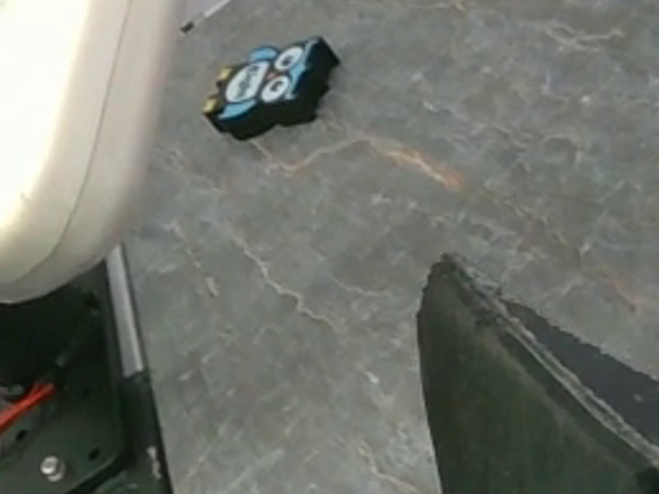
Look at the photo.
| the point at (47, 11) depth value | 13.1 cm. |
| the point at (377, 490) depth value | 40.6 cm. |
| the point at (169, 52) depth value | 12.8 cm. |
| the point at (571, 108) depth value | 47.8 cm. |
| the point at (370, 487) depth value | 40.7 cm. |
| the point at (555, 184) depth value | 45.4 cm. |
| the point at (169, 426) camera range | 48.4 cm. |
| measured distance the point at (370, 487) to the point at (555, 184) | 14.3 cm. |
